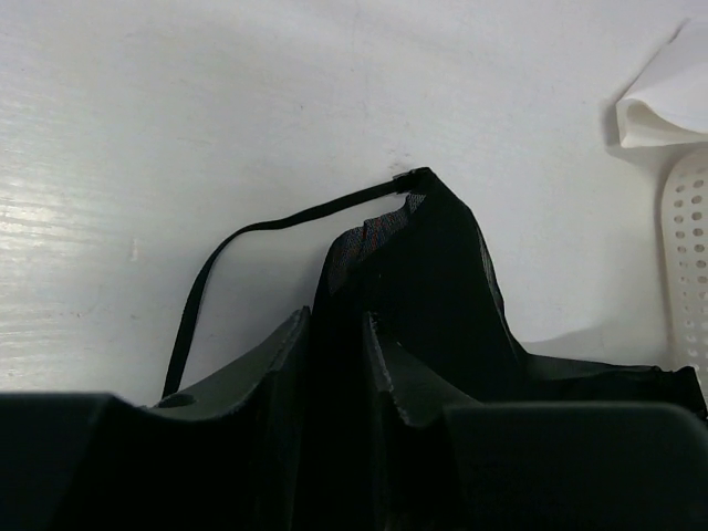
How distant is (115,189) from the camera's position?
0.14 meters

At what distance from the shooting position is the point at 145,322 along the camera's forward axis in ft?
0.49

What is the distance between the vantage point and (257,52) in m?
0.17

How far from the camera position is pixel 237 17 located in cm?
16.4

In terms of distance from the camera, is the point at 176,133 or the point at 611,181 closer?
the point at 176,133

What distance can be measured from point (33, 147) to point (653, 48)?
0.40 metres

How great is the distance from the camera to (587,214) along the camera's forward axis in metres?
0.28

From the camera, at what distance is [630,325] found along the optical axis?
30.6 cm

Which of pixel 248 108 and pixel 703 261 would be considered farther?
pixel 703 261

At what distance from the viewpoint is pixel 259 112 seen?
16.9 cm

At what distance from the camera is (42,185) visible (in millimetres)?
133

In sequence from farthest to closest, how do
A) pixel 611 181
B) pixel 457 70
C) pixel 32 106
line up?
pixel 611 181 → pixel 457 70 → pixel 32 106

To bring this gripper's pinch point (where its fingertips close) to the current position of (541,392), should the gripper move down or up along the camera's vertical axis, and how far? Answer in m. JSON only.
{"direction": "down", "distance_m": 0.046}

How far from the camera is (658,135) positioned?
27.0 cm

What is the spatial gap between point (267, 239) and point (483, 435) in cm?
14.7

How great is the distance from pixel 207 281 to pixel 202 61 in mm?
81

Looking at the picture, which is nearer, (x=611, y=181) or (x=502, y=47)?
(x=502, y=47)

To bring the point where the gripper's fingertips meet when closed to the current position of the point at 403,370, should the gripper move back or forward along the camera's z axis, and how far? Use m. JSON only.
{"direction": "back", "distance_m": 0.056}

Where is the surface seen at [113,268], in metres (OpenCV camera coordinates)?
(-0.080, 0.000, 0.143)

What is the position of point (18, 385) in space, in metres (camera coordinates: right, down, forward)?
(-0.102, 0.036, 0.130)

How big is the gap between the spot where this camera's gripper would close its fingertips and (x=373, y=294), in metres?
0.04

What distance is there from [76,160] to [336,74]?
0.351 feet

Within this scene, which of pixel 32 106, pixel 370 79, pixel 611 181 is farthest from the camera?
pixel 611 181

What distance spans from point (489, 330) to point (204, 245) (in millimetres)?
138

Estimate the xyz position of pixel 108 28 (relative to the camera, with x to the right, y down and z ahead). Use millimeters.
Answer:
(-81, -80, 143)

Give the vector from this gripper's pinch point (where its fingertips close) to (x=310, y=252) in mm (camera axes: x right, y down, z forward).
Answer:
(-11, -24, 31)
